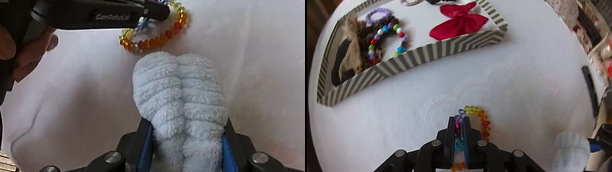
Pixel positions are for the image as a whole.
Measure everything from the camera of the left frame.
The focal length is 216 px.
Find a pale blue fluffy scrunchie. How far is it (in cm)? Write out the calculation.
Location: (182, 101)
Edge pixels: (153, 130), (226, 111)
Size in the image = √((226 - 153)² + (130 - 111)²) = 75 px
Physical size ≈ 3.6 cm
Distance = focal length × physical size / size in the image = 216 × 3.6 / 75 = 10.4 cm
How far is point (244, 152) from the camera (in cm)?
8.3
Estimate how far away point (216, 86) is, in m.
0.110
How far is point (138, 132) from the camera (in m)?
0.095
